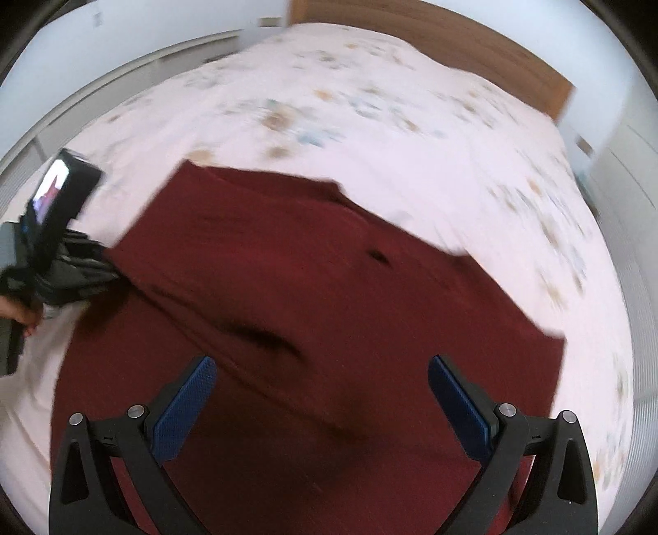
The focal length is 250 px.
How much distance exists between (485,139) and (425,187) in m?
0.442

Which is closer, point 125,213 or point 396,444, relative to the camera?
point 396,444

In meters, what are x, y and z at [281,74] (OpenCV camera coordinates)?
(-0.131, -0.631, 0.577)

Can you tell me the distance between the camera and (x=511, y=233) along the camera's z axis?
12.44 inches

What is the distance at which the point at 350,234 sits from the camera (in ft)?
0.840

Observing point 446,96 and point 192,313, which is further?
point 446,96

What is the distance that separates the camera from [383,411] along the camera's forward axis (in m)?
0.179

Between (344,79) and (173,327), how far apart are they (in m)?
0.794

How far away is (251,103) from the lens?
1.410 ft

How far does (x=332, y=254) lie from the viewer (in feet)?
0.802

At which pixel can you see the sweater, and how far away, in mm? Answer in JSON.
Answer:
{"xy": [329, 309], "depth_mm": 218}

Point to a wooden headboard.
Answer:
(472, 54)

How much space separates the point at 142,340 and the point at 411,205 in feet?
1.104

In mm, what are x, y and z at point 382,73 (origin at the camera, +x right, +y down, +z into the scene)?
(210, -753, 672)

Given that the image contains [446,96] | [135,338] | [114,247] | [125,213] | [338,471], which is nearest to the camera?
[338,471]

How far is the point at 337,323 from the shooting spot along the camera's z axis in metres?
0.213

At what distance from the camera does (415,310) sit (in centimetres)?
22.4

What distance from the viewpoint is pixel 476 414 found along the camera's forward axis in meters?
0.064

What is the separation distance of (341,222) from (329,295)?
85 mm
